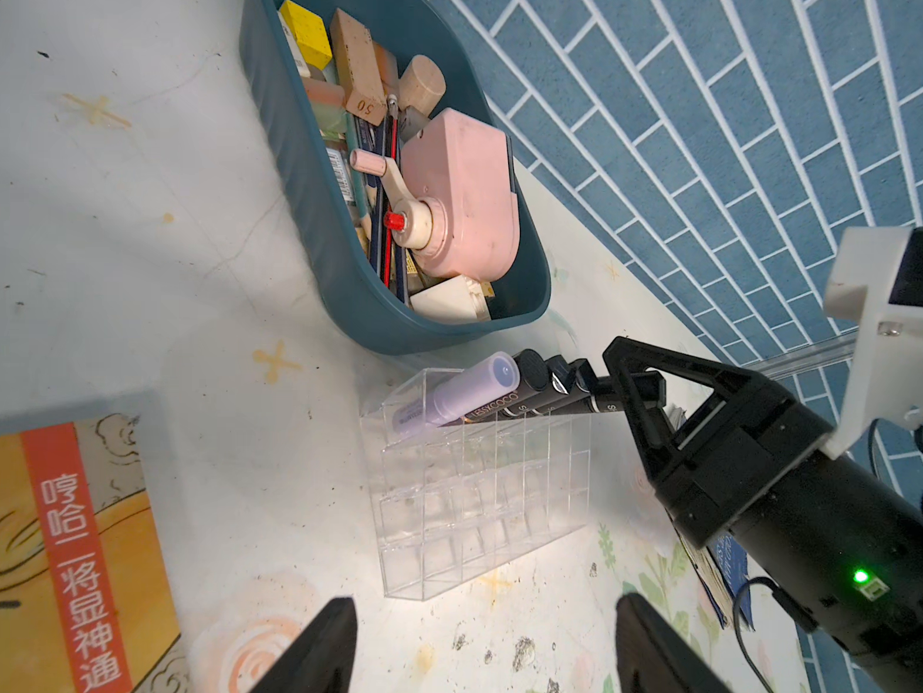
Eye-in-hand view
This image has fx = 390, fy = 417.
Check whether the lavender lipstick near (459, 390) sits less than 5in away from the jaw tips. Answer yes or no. yes
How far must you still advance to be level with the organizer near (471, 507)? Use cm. about 14cm
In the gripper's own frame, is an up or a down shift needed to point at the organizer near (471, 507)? down
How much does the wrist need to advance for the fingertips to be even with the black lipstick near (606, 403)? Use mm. about 121mm
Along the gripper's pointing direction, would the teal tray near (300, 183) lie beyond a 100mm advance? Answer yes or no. yes
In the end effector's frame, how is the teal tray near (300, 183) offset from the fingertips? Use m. left 0.10m; up 0.08m; forward 0.17m
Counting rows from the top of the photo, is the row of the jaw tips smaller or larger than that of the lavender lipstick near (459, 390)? larger
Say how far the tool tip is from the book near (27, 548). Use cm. about 14cm
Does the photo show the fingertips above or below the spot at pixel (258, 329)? below
